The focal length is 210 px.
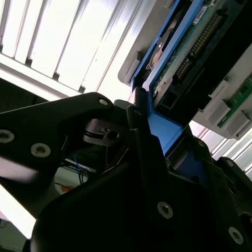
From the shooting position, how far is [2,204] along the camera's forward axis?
70 mm

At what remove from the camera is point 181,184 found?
87mm

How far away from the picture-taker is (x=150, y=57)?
216mm

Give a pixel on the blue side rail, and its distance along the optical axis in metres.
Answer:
[162, 132], 0.132 metres

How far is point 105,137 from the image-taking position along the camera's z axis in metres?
0.109

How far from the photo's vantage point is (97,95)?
11.4 centimetres

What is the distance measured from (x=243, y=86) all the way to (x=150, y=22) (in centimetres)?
14.9

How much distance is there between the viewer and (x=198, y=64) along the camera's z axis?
11.3cm

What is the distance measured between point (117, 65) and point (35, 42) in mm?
111

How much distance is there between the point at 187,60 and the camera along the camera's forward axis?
11.5cm

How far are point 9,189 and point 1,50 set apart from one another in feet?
0.937

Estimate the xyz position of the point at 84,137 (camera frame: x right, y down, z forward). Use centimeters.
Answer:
(-2.1, 0.6, 10.6)

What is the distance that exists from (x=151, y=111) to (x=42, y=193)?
0.077m

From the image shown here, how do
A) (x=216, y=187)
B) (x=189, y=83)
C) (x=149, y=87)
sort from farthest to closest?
(x=149, y=87)
(x=189, y=83)
(x=216, y=187)

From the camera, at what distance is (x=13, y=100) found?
1.249 m

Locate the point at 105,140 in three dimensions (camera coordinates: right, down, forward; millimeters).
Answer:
(-11, 8, 110)

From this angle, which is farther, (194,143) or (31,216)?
(194,143)

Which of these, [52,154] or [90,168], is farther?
[90,168]

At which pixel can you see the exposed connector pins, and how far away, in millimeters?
(204, 34), 108 millimeters
